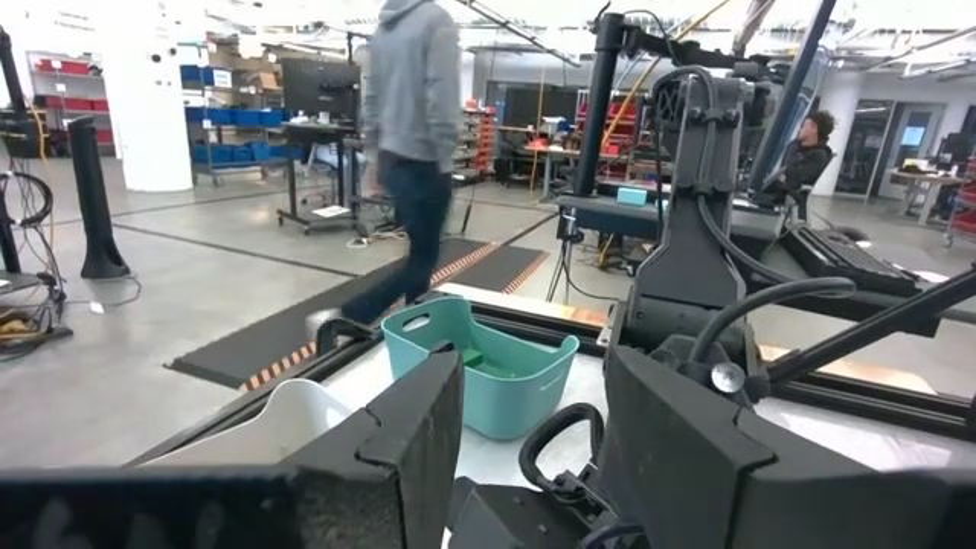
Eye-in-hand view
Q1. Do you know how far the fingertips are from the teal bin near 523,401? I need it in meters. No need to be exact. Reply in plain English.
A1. The gap from the gripper tips to the teal bin near 523,401 is around 0.39 meters.

